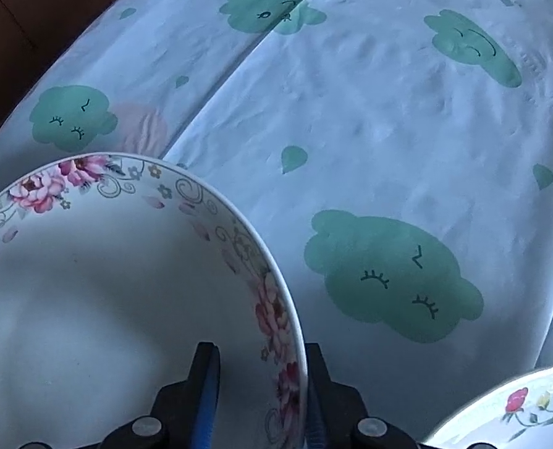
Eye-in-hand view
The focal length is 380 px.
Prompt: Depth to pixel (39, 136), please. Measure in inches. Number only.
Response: 7.2

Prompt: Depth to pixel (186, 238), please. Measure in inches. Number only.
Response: 5.4

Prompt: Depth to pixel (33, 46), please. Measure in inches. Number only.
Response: 52.8

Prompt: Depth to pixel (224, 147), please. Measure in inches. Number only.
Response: 6.5

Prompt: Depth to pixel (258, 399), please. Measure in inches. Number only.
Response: 4.5

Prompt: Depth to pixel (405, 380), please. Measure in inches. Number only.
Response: 4.7

